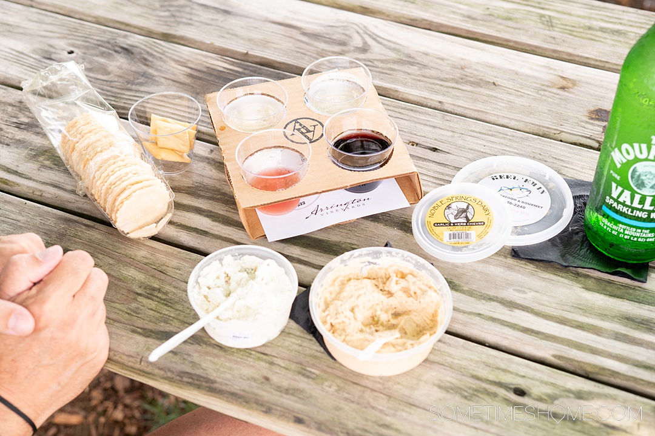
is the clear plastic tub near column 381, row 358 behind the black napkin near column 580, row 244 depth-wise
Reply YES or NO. NO.
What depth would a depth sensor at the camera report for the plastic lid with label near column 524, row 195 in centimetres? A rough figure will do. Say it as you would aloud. Eighty centimetres.
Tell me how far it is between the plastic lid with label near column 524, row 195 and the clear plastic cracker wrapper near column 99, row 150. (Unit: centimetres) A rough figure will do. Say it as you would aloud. Thirty-nine centimetres.
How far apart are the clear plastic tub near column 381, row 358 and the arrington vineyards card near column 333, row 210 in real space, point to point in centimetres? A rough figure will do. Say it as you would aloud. Eighteen centimetres.
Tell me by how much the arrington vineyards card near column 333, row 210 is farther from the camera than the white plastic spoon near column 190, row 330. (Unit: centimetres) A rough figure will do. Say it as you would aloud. Eleven centimetres.
